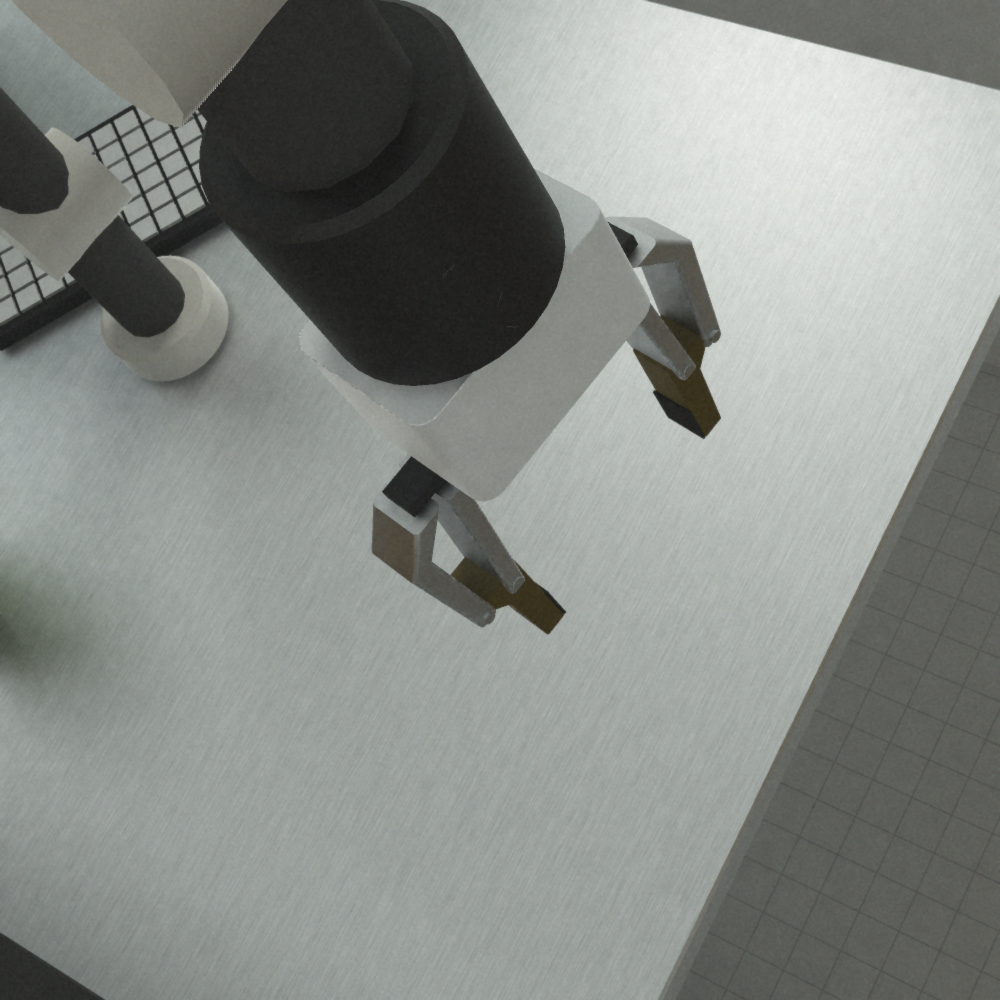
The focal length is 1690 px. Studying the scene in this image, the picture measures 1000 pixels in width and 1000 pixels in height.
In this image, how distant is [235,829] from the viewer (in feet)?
3.267

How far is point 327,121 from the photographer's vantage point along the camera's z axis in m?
0.379

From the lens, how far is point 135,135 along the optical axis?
3.972 ft

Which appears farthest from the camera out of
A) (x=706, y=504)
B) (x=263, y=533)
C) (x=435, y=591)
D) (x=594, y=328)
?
(x=263, y=533)

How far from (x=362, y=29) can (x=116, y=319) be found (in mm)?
761

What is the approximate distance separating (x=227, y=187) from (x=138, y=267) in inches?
26.61

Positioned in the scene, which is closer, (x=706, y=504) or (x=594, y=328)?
(x=594, y=328)

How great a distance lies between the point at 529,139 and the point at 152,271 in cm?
26.5

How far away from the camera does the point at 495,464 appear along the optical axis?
1.579 ft

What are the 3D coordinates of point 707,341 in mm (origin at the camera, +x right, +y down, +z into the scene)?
(70, -53, 567)

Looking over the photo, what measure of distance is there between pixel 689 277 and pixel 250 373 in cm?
62.4

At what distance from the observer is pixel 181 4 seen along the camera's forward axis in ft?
1.070

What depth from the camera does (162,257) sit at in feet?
3.732

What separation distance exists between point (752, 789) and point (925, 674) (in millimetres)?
980

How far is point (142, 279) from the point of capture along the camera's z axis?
1068 mm

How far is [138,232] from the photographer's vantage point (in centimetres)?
117.4

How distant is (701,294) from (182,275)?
25.35 inches

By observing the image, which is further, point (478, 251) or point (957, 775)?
point (957, 775)

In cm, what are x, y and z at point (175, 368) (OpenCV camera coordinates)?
(-21.5, -8.7, 112.0)

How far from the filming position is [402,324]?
0.426 m

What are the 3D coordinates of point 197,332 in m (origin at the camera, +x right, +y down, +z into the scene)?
(-0.198, -0.110, 1.107)

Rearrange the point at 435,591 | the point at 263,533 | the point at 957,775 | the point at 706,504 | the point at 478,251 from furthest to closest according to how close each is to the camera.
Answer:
the point at 957,775 > the point at 263,533 > the point at 706,504 > the point at 435,591 > the point at 478,251

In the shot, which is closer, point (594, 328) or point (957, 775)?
point (594, 328)
